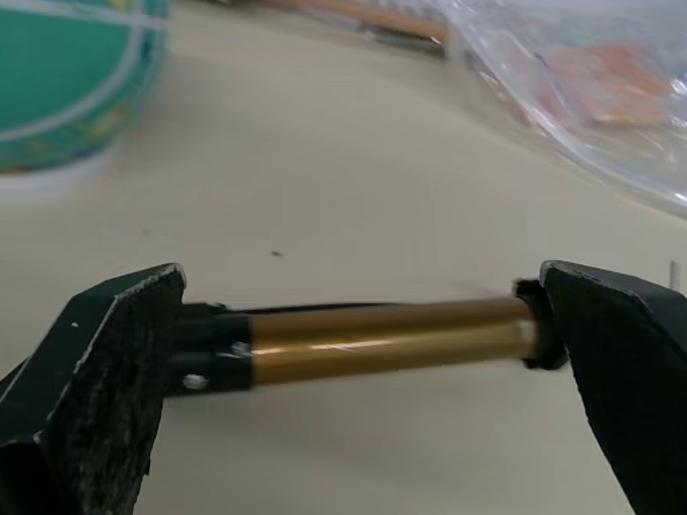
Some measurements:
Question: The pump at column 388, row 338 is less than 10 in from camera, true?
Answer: yes

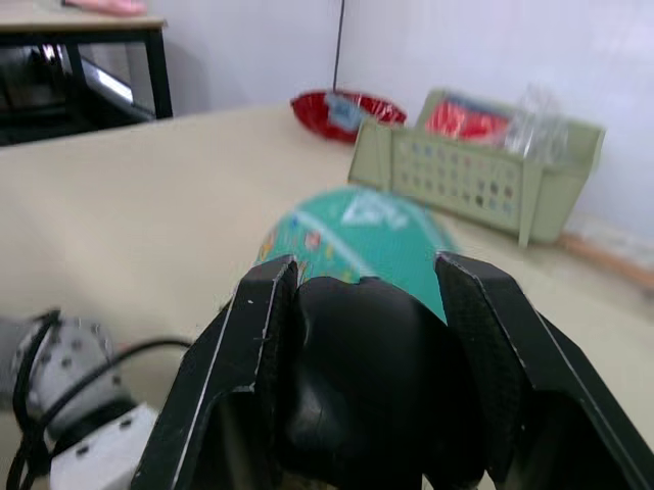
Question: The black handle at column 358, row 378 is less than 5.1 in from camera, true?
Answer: yes

